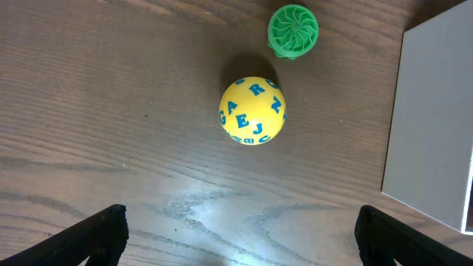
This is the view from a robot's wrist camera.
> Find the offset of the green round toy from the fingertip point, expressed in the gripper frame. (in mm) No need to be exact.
Right 56 mm, then up 61 mm, then forward 193 mm.
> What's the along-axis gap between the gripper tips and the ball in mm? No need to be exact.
125 mm.
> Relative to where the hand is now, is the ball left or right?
Right.
